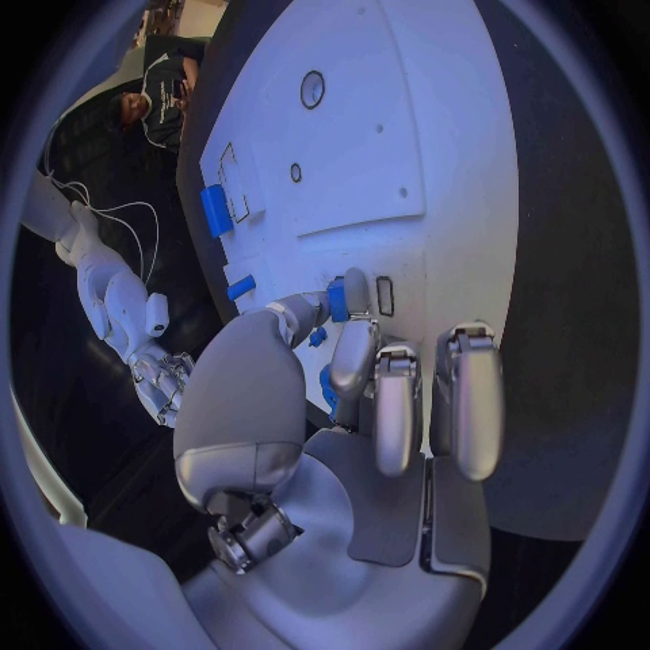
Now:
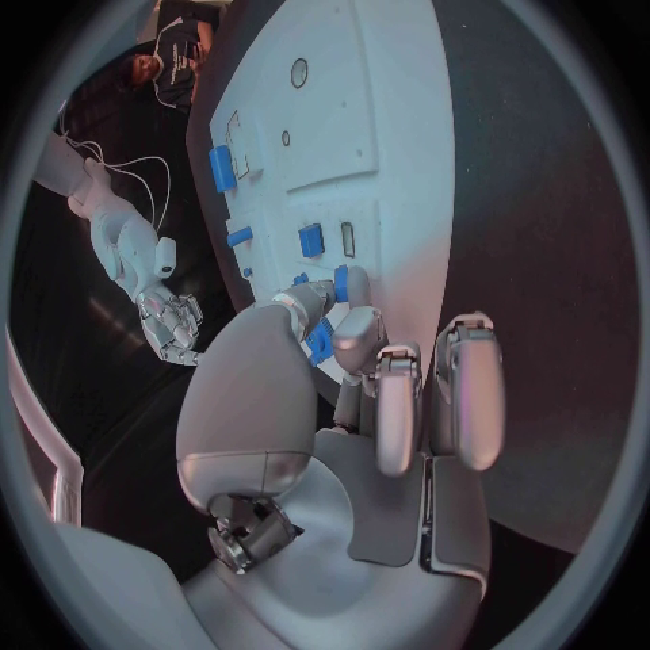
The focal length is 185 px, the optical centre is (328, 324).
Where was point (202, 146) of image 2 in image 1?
[193, 187]
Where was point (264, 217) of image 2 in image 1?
[269, 265]
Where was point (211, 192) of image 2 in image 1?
[206, 238]
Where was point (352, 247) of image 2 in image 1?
[391, 305]
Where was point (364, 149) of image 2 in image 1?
[410, 187]
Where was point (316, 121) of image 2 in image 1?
[338, 149]
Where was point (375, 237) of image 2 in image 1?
[421, 295]
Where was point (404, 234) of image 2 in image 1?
[456, 290]
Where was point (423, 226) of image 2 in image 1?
[479, 281]
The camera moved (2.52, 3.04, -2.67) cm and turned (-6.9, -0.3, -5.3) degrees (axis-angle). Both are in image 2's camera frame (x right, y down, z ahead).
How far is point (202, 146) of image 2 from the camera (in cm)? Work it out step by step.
In image 1: (193, 187)
Lens distortion: too large to triangulate
Estimated depth ≈ 28.6 cm
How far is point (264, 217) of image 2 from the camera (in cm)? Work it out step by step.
In image 1: (269, 265)
Lens distortion: too large to triangulate
Estimated depth ≈ 23.0 cm
